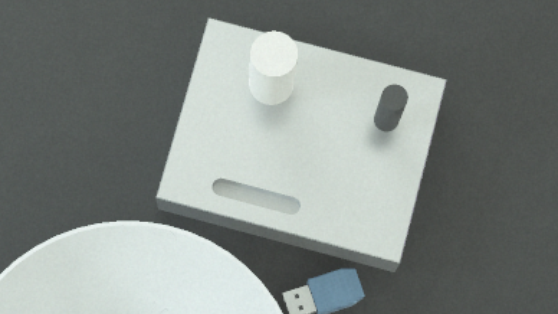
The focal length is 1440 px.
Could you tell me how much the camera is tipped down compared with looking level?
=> Approx. 75 degrees
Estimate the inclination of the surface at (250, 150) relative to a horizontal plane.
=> Approx. 0 degrees
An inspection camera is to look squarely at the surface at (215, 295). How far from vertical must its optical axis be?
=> Approx. 49 degrees
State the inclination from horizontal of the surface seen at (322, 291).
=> Approx. 0 degrees
